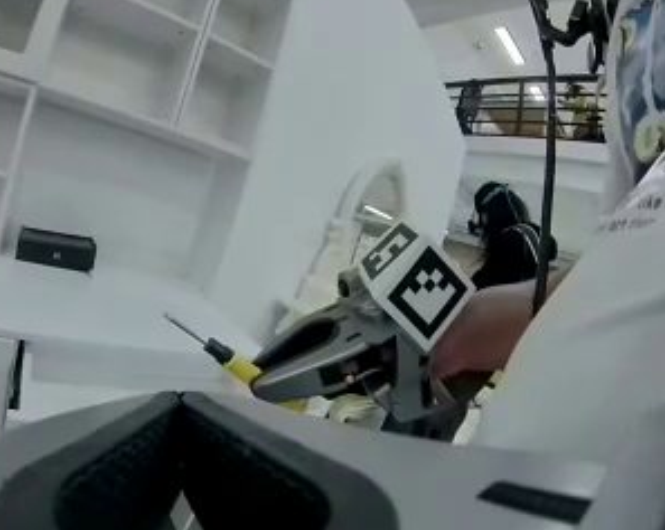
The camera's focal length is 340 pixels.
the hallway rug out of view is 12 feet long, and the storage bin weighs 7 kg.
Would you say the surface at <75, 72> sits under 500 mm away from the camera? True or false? False
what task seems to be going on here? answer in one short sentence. someone seems to be using a hand-held gripper to handle a screwdriver.
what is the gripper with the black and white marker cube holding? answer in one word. screwdriver
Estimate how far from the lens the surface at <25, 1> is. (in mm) 430 mm
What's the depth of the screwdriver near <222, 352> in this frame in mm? 270 mm
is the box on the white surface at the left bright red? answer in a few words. no, it's black
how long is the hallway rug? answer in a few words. 12 feet long
